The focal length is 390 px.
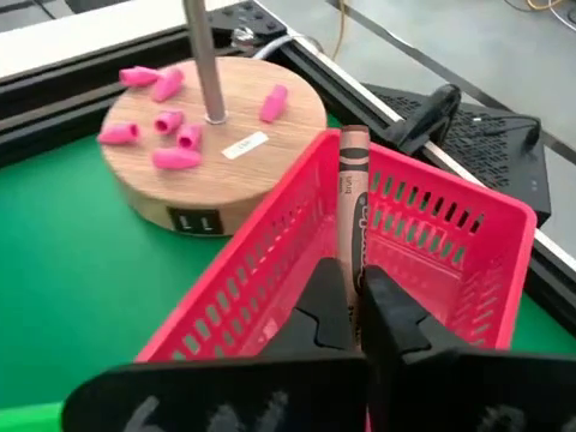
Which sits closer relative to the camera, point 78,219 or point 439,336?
point 439,336

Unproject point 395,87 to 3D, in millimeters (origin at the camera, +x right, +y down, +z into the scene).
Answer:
(471, -564, 1674)

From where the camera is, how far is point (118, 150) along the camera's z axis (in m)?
0.229

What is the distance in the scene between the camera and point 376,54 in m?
1.820

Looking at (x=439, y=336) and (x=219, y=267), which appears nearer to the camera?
(x=439, y=336)

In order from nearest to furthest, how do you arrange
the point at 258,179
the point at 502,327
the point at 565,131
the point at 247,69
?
the point at 502,327, the point at 258,179, the point at 247,69, the point at 565,131

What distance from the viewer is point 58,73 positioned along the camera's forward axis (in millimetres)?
297

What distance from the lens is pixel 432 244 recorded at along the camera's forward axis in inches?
8.41

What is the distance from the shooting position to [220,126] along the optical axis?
0.240m

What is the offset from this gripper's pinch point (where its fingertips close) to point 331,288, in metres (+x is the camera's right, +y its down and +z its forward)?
(-0.008, -0.003, -0.022)

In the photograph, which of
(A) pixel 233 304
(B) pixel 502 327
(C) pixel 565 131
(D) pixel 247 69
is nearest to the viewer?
(B) pixel 502 327

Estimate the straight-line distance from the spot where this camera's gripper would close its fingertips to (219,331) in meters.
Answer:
0.086

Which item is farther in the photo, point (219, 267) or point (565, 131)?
point (565, 131)

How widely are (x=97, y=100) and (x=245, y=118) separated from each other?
0.119m

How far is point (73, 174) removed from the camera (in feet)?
0.867

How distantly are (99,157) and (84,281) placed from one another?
9.3 centimetres

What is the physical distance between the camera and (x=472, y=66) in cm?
176.5

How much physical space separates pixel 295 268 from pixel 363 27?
6.737ft

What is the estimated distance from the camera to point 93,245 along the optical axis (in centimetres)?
23.3

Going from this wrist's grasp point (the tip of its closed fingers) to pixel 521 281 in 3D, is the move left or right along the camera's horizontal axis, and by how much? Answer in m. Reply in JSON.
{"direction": "right", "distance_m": 0.077}

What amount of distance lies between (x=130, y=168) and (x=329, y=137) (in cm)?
11.2

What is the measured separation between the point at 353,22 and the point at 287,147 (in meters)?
2.050

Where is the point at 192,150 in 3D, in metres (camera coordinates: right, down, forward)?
(-0.054, -0.037, 0.225)

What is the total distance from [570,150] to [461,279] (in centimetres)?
160.8

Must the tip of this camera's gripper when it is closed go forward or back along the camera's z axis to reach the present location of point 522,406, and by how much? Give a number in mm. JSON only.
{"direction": "back", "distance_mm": 72}

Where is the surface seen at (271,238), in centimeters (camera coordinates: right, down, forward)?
(-0.7, 1.1, 18.8)

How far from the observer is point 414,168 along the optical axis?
0.190 m
